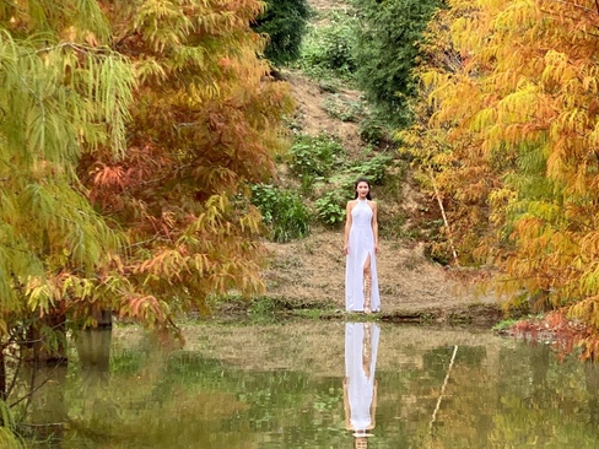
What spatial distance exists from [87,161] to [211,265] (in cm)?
133

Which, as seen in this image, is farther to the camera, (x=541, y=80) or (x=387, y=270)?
(x=387, y=270)

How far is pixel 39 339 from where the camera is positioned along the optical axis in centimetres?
981

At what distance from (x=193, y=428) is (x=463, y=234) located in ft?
39.7

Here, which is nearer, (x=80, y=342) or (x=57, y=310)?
(x=57, y=310)

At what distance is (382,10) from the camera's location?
24.1 m

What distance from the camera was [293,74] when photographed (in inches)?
1097

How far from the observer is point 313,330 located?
17598 mm

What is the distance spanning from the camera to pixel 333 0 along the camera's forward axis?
3308cm

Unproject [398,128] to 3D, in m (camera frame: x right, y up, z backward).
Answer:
(1.87, 1.82, -25.13)

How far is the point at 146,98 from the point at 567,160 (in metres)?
3.48

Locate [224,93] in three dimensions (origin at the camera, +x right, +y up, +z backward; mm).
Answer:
(-578, 1003, -10219)

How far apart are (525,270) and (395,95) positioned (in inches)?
529

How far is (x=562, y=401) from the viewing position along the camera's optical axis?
1140 centimetres

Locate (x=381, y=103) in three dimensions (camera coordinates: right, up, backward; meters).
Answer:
(1.55, 2.30, -25.25)

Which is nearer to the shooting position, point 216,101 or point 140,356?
point 216,101

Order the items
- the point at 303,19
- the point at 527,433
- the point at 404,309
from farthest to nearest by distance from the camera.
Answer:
the point at 303,19 → the point at 404,309 → the point at 527,433

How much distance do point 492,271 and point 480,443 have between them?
9558mm

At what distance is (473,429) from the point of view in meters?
9.72

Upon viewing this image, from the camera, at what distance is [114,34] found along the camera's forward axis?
967cm

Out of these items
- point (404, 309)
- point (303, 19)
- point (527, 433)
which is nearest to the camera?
point (527, 433)

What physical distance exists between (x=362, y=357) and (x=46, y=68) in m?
9.53

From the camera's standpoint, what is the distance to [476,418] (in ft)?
33.7
